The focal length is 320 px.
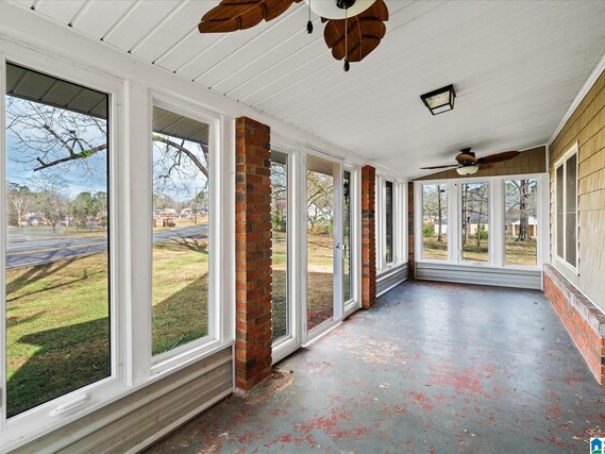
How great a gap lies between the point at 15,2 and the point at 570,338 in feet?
19.2

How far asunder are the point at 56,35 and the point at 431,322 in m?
4.98

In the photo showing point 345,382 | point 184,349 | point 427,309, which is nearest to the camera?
point 184,349

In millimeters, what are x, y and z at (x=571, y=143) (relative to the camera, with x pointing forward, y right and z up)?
(4553, 3737, 1169)

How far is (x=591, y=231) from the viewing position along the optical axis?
353 cm

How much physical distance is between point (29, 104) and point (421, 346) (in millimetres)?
4122

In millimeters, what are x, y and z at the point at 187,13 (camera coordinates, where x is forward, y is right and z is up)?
(1635, -600, 1111)

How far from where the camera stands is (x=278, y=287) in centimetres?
348

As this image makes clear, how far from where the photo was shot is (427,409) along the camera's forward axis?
8.29 feet

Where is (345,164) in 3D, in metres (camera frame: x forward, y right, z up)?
(4.84, 0.64, 0.95)

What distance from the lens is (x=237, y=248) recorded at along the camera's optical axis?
278 centimetres

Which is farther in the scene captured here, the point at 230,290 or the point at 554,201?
the point at 554,201

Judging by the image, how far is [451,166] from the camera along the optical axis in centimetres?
556

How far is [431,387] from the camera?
9.41 ft

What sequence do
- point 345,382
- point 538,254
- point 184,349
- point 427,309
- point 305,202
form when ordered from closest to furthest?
point 184,349
point 345,382
point 305,202
point 427,309
point 538,254

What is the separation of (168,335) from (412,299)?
4.80 metres

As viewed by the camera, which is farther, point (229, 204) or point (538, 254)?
point (538, 254)

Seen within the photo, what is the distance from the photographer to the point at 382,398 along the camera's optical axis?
2687mm

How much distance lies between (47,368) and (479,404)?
3.02 metres

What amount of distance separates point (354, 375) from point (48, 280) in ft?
8.53

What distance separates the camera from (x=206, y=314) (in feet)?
8.68

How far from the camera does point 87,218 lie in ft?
6.06

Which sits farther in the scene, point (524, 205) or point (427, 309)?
point (524, 205)
